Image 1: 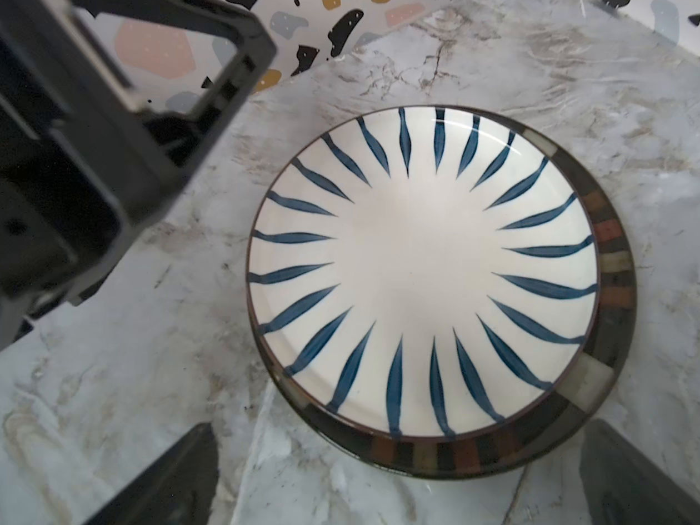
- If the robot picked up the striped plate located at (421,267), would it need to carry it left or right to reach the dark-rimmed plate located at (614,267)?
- Right.
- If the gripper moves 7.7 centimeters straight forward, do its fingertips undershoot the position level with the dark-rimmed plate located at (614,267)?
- Yes.
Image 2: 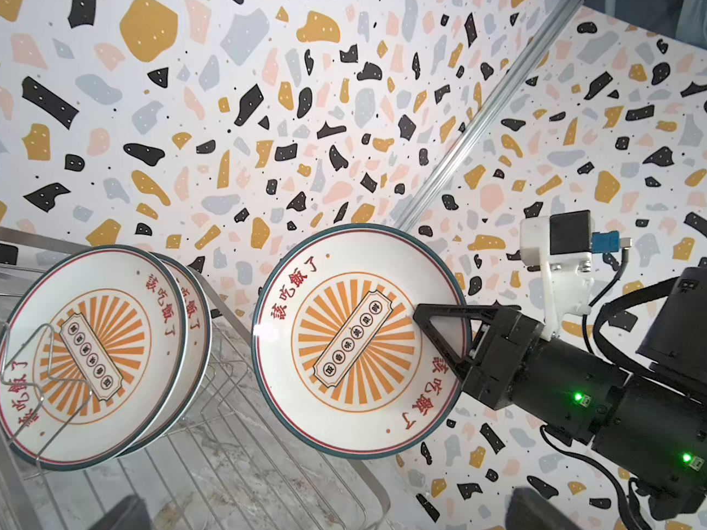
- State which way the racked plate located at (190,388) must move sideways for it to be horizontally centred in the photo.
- Right.
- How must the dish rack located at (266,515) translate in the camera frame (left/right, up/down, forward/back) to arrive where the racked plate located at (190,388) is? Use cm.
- 4.5 centimeters to the left, 16.5 centimeters up and 12.1 centimeters back.
